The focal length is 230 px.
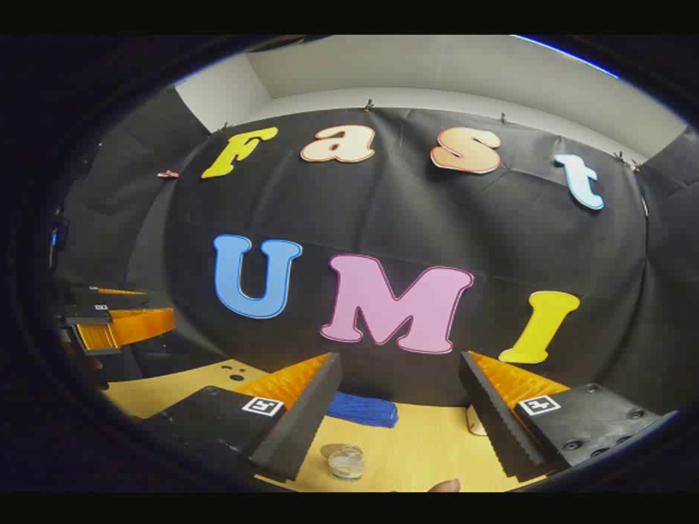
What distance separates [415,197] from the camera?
20.65 inches

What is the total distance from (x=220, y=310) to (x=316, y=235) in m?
0.48

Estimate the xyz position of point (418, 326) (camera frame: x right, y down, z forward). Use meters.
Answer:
(0.176, 0.190, 0.551)

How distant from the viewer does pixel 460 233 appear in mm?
500

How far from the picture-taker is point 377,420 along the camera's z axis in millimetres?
553

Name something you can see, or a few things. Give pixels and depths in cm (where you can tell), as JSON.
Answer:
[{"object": "folded blue towel", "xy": [362, 410], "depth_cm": 60.7}, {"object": "clear water bottle", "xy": [346, 462]}]

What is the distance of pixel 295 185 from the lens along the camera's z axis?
0.61 meters

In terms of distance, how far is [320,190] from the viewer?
58.8 cm

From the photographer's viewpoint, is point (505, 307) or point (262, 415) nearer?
point (262, 415)

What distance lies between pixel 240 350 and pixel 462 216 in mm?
911

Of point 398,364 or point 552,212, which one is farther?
point 398,364

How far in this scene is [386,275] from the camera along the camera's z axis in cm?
55.6

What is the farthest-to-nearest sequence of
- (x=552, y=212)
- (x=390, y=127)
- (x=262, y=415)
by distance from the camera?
1. (x=390, y=127)
2. (x=552, y=212)
3. (x=262, y=415)

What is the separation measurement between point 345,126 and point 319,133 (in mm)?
85

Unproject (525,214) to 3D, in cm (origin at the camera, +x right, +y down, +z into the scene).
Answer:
(43.5, -15.6, 43.2)

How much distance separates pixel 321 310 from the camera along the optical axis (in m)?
0.62

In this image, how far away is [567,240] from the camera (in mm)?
389

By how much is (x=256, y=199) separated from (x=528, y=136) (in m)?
0.88
